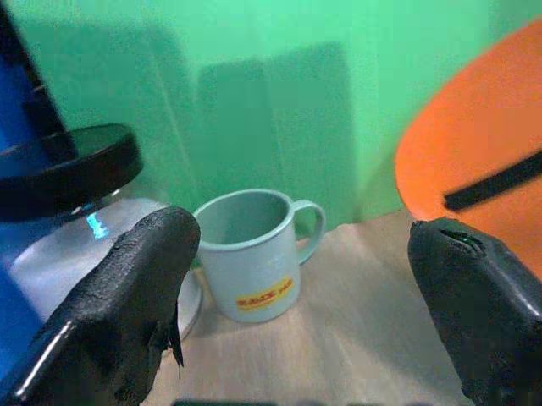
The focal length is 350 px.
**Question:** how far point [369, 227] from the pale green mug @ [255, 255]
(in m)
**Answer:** Best guess: 0.170 m.

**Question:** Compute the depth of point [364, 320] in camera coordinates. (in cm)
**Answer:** I'd estimate 26.2 cm.

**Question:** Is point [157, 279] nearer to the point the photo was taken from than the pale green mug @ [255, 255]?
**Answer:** yes

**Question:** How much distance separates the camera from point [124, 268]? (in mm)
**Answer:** Roughly 67 mm from the viewpoint.

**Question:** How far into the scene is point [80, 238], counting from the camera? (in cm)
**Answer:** Estimated at 21.1 cm.

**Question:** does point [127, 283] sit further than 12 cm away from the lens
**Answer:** no

